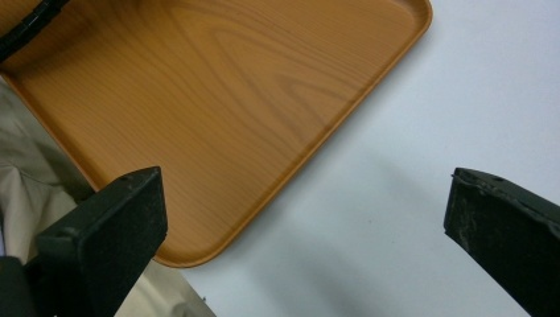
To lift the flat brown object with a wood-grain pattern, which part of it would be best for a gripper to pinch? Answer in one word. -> Rim
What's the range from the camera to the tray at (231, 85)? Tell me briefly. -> It's roughly 21.5 centimetres from the lens.
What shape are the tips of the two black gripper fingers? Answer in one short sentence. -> They are blunt and blocky.
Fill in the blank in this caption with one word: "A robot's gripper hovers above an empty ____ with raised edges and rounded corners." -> Tray
